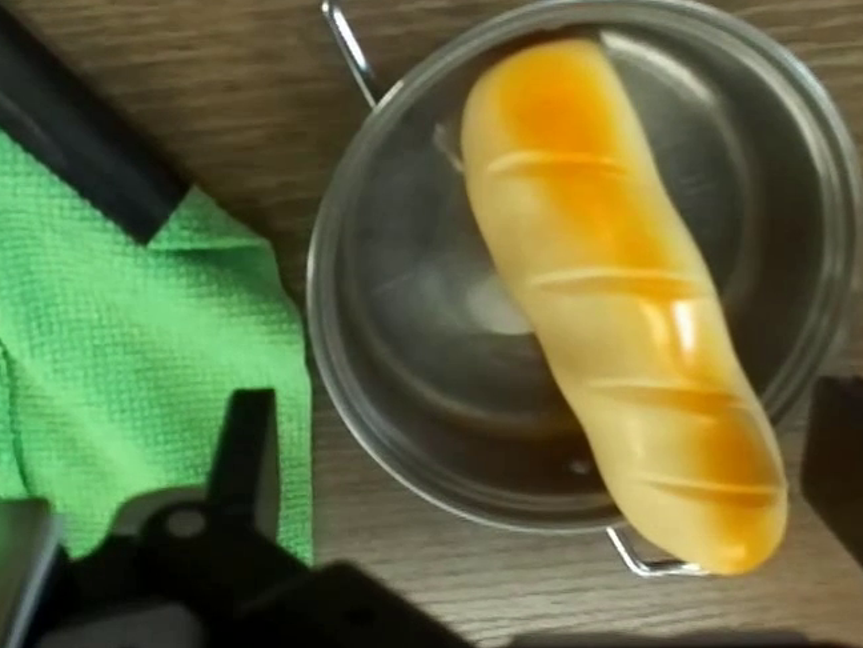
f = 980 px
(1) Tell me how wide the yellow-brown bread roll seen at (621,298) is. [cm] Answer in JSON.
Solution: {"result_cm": 3.1}
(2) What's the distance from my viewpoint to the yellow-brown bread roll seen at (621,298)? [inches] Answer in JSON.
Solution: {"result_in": 6.4}
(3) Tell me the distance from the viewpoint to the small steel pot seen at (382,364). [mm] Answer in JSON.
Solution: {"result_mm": 200}
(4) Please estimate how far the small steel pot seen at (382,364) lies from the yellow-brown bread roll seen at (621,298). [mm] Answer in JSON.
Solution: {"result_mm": 55}
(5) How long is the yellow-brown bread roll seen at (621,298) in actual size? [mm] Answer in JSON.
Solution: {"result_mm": 98}
